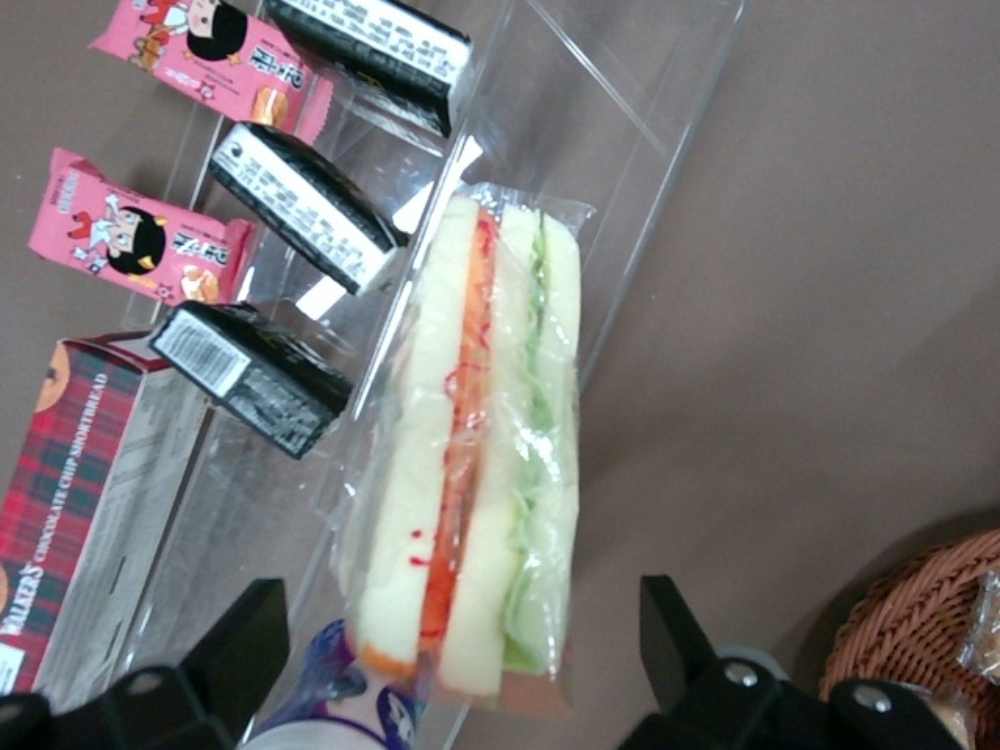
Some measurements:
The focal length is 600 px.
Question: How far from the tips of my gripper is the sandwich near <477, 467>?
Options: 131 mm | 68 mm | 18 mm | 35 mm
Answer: 35 mm

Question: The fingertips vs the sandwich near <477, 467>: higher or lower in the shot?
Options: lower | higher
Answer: lower

